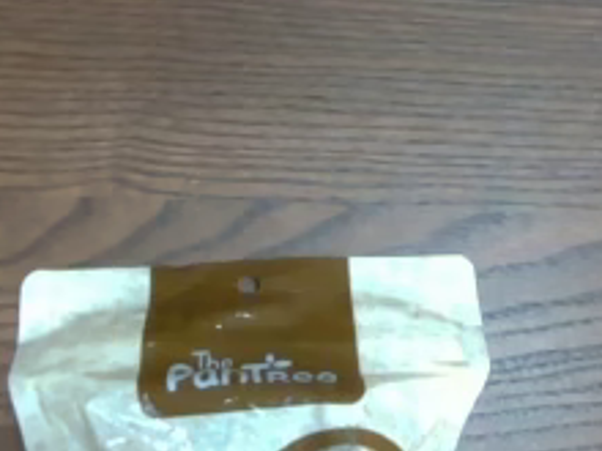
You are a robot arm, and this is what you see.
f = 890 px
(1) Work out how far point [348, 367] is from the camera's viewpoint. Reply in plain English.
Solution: About 27.9 cm from the camera.
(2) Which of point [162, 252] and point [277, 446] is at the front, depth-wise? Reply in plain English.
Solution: Point [277, 446] is closer.
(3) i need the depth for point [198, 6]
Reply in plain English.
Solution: Around 33.8 cm.
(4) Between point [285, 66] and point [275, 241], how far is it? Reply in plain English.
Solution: My estimate is 6.6 cm.
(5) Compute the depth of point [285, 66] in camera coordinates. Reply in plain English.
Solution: 33.4 cm from the camera.
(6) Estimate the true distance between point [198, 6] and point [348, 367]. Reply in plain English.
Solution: approx 14.8 cm
